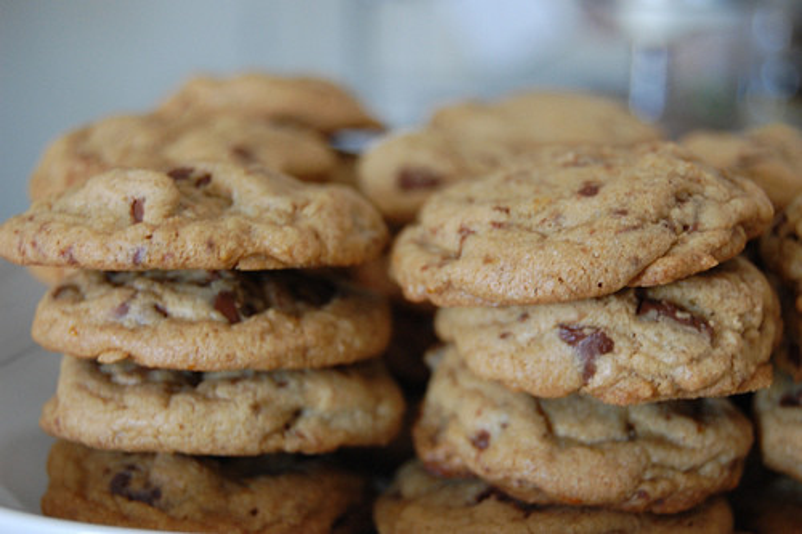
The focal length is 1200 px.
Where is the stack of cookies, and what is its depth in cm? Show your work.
Location: (584, 345)
Endpoints: (498, 528), (677, 146)
Apparent span = sqrt((677 - 498)**2 + (528 - 146)**2) = 422 px
Real span ~ 8.3 cm
Distance = focal length * real span / apparent span = 1200 * 8.3 / 422 = 23.6 cm
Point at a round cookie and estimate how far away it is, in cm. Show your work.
Location: (575, 226)
Endpoints: (392, 255), (767, 201)
Apparent span = sqrt((767 - 392)**2 + (255 - 201)**2) = 379 px
Real span ~ 7.3 cm
Distance = focal length * real span / apparent span = 1200 * 7.3 / 379 = 23.1 cm
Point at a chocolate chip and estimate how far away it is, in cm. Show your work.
Location: (672, 315)
Endpoints: (639, 302), (712, 331)
Apparent span = sqrt((712 - 639)**2 + (331 - 302)**2) = 79 px
Real span ~ 1.5 cm
Distance = focal length * real span / apparent span = 1200 * 1.5 / 79 = 22.8 cm
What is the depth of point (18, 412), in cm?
26.5
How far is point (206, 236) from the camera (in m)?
0.227
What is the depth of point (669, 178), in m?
0.235
